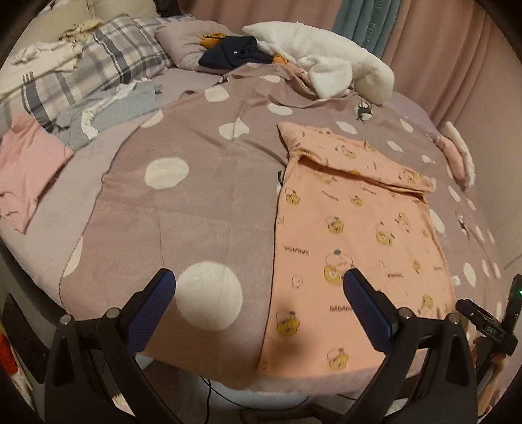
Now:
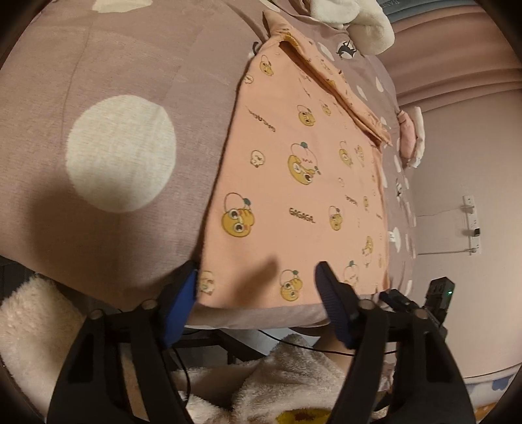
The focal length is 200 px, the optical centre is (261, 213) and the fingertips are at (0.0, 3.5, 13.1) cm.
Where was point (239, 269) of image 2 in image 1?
[292, 355]
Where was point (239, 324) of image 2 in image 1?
[305, 389]
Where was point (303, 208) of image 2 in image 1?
[342, 303]
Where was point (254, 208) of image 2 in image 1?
[298, 315]
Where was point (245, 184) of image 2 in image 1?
[289, 303]
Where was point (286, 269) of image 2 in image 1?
[332, 349]
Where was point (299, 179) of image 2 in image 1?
[336, 282]
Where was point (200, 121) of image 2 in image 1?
[253, 269]
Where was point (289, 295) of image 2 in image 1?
[337, 366]
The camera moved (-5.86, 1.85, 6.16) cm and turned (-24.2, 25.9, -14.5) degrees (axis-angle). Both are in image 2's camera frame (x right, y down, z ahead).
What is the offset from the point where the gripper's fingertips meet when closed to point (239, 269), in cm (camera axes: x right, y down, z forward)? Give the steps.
Match in image 1: (292, 355)
Lens distortion: significant, but it mostly cancels in the depth
Corrected for the turn = (292, 355) rotated by (24.2, -25.9, 14.5) degrees = (179, 249)
Parallax in x = 179 − 239 = -60 px
Pixels from centre = 179 − 261 = -82 px
Depth = (focal length × move right − pixels from centre × move ahead) / parallax = (200 × (-5.86) − (-82) × 6.16) / (-60) = (-1172 − (-505.12)) / (-60) = -666.88 / (-60) = 11.1 cm
Right of the camera = (x − centre x) × depth / focal length = (239 − 261) × 11.1 / 200 = -1.2 cm
Down from the camera = (y − centre y) × depth / focal length = (269 − 213) × 11.1 / 200 = 3.1 cm
Offset = (right, down, depth) − fingertips = (-1.2, 3.1, 11.1) − (0.0, 3.5, 13.1) = (-1.2, -0.4, -2.0) cm
Between the fingers? yes
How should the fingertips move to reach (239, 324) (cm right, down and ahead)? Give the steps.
Match in image 1: (305, 389)
Lens distortion: too large to triangulate
Depth ≈ 13.3 cm
Right of the camera ≈ -1.6 cm
Down from the camera ≈ 8.4 cm
Offset = (right, down, depth) − fingertips = (-1.6, 8.4, 13.3) − (0.0, 3.5, 13.1) = (-1.6, 4.9, 0.2) cm
Between the fingers? no
